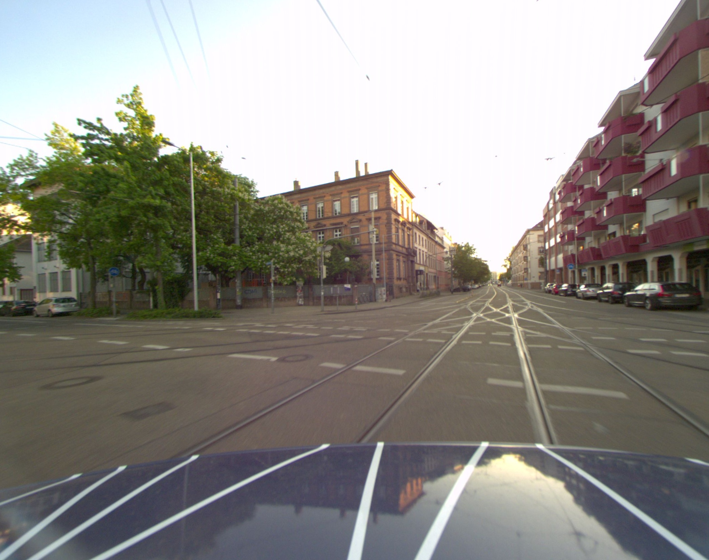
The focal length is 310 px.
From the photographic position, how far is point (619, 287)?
64.1 ft

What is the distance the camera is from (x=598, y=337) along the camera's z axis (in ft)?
27.8

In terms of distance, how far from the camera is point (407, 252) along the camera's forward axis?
4323 cm

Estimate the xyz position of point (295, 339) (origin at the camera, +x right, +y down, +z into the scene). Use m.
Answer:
(-1.88, 1.98, 10.43)

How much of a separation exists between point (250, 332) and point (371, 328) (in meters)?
4.69

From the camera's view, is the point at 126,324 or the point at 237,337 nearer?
the point at 237,337

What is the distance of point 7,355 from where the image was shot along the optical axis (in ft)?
31.8

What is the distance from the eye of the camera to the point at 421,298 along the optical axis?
119ft

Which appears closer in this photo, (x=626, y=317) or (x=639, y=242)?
(x=626, y=317)

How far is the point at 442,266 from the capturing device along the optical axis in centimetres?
7440

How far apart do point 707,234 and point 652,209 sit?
8184mm

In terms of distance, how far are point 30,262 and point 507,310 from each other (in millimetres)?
59951

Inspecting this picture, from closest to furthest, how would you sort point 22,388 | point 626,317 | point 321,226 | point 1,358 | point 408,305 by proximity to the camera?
point 22,388 < point 1,358 < point 626,317 < point 408,305 < point 321,226

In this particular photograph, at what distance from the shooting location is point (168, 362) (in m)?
7.84

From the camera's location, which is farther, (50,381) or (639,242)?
(639,242)

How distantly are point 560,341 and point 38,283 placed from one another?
55515 millimetres

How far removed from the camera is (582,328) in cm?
1005

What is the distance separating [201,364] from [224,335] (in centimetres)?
482

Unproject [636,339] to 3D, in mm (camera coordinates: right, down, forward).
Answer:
(7883, 1650, 7887)

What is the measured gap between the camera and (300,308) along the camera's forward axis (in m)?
24.6

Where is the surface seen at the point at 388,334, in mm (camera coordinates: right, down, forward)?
(1230, 1912, 10626)

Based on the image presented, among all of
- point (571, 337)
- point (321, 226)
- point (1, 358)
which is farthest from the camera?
point (321, 226)

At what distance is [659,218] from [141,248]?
33.6 metres
